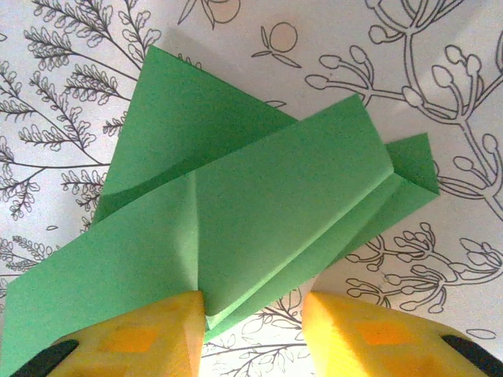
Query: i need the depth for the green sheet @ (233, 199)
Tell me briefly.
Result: The green sheet @ (233, 199) sits about 83 mm away.
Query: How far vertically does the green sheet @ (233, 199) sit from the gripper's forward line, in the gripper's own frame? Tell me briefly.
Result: Jog 34 mm up.
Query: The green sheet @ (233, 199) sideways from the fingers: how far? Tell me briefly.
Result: Around 7 mm left.
